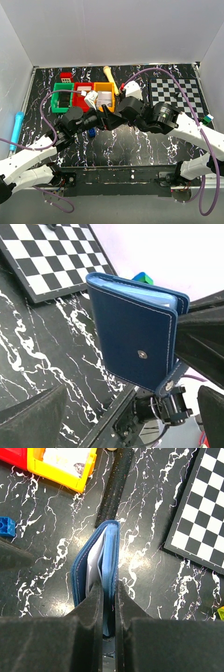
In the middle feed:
How much further along its pointing direction must the tool tip go to reach the level of the card holder at (133, 339)?
Answer: 0.039 metres
is it lined up with the card holder at (133, 339) within 0.026 metres or not
Answer: yes
